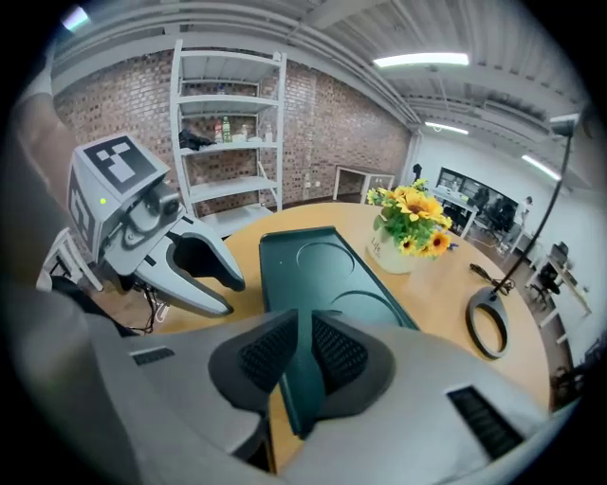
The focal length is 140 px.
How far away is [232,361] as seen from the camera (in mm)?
43

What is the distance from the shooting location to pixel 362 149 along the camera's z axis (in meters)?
2.86

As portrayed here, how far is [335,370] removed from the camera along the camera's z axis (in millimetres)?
71

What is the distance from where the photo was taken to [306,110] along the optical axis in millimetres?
1791

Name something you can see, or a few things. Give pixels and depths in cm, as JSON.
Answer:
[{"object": "lid", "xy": [312, 260], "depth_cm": 18.7}]

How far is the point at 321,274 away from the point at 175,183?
2.08m

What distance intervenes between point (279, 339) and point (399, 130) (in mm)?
5577

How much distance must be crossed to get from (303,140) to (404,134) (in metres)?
4.12

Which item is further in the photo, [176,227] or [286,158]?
[286,158]

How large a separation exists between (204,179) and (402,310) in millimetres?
2164

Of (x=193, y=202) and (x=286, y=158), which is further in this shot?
(x=286, y=158)

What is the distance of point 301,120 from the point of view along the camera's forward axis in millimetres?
1846

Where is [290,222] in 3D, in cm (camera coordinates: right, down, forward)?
(-4.1, -5.6, 43.2)

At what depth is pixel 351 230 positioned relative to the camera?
1.339 feet

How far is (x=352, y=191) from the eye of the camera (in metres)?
3.32

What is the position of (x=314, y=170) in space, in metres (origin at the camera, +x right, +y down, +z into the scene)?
(0.187, -1.281, 2.465)

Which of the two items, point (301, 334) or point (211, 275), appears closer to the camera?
point (301, 334)

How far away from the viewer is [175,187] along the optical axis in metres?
1.33
